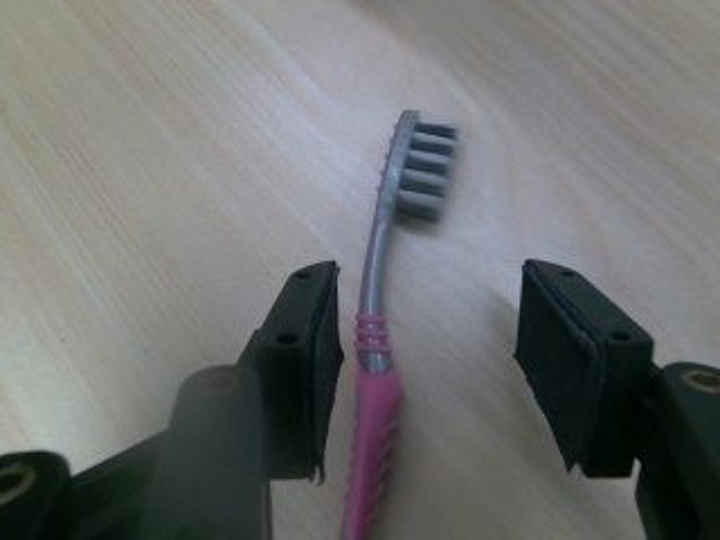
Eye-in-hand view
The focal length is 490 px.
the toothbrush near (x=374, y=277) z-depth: 12cm
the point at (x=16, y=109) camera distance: 16cm
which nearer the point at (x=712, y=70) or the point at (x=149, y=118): The point at (x=712, y=70)
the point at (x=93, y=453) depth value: 13cm
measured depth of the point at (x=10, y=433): 14cm
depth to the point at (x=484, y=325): 12cm
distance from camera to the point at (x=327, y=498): 12cm
